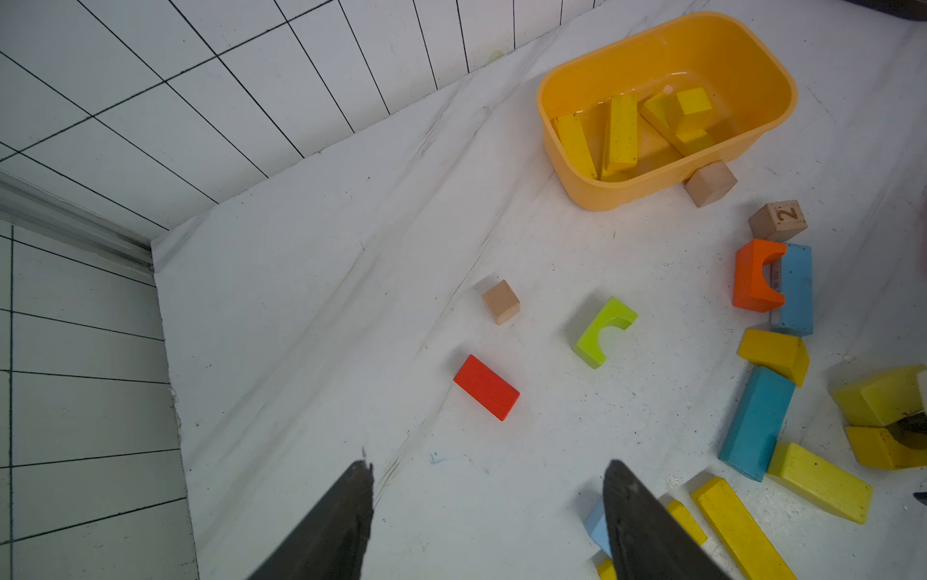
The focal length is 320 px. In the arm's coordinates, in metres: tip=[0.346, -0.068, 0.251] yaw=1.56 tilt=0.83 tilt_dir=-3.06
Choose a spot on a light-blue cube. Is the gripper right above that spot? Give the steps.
Light-blue cube: at (754, 429)
Spot straight below the gripper: (502, 435)
Error right in the image ≈ 0.222 m
Error up in the image ≈ 0.005 m
Image right, in the arm's axes = (cos(yaw), sin(yaw)) = (cos(1.56), sin(1.56)) = (0.011, 1.000)
Image up, in the arm's axes = (-sin(yaw), cos(yaw)) = (-1.000, 0.011)
Move = error right * image right + error up * image up = 0.222 * (0.011, 1.000) + 0.005 * (-1.000, 0.011) = (-0.003, 0.222) m
Target = tip + move = (0.346, -0.068) + (-0.003, 0.222) = (0.343, 0.154) m
Length of the move = sqrt((-0.003)^2 + 0.222^2) = 0.222 m
Lined up (within 0.02 m)? 0.222 >= 0.02, so no
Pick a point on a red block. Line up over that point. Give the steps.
Red block: at (478, 379)
Spot straight below the gripper: (502, 435)
Error right in the image ≈ -0.020 m
Error up in the image ≈ 0.047 m
Image right, in the arm's axes = (cos(yaw), sin(yaw)) = (cos(1.56), sin(1.56)) = (0.011, 1.000)
Image up, in the arm's axes = (-sin(yaw), cos(yaw)) = (-1.000, 0.011)
Move = error right * image right + error up * image up = -0.020 * (0.011, 1.000) + 0.047 * (-1.000, 0.011) = (-0.047, -0.019) m
Target = tip + move = (0.346, -0.068) + (-0.047, -0.019) = (0.299, -0.087) m
Length of the move = sqrt((-0.047)^2 + (-0.019)^2) = 0.051 m
Already lined up (within 0.02 m)? 0.051 >= 0.02, so no
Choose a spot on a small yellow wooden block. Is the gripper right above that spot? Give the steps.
Small yellow wooden block: at (809, 476)
Spot straight below the gripper: (502, 435)
Error right in the image ≈ 0.245 m
Error up in the image ≈ -0.027 m
Image right, in the arm's axes = (cos(yaw), sin(yaw)) = (cos(1.56), sin(1.56)) = (0.011, 1.000)
Image up, in the arm's axes = (-sin(yaw), cos(yaw)) = (-1.000, 0.011)
Move = error right * image right + error up * image up = 0.245 * (0.011, 1.000) + (-0.027) * (-1.000, 0.011) = (0.030, 0.245) m
Target = tip + move = (0.346, -0.068) + (0.030, 0.245) = (0.376, 0.177) m
Length of the move = sqrt(0.030^2 + 0.245^2) = 0.247 m
Lined up (within 0.02 m)? 0.247 >= 0.02, so no
